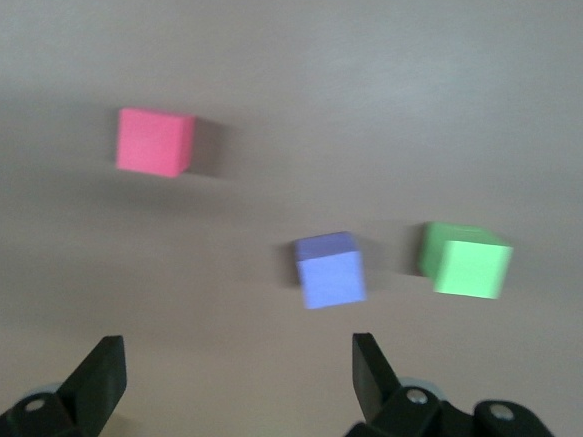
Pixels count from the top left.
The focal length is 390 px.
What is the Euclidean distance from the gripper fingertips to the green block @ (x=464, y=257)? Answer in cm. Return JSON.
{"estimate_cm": 31.1}
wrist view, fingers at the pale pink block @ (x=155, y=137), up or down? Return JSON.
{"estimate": "up"}
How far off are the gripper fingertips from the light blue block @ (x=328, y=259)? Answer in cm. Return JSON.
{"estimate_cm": 24.7}
